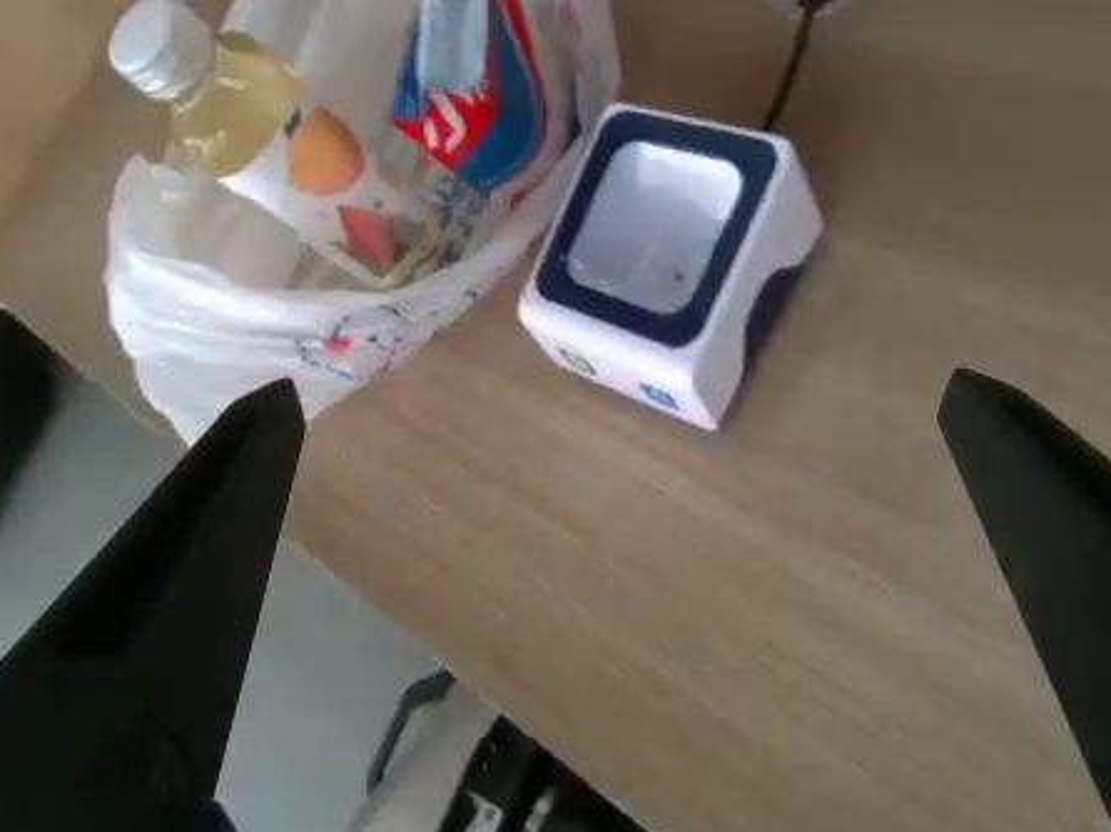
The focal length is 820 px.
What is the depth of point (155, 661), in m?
0.078
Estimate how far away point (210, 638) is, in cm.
8.9
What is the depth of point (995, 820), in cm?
28.5
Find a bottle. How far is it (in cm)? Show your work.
Location: (267, 140)
Opposite edges: (234, 187), (313, 104)
Apparent size = √((313 − 234)² + (187 − 104)²) = 115 px
Actual size ≈ 5.3 cm
Depth = focal length × actual size / apparent size = 820 × 5.3 / 115 = 37.8 cm
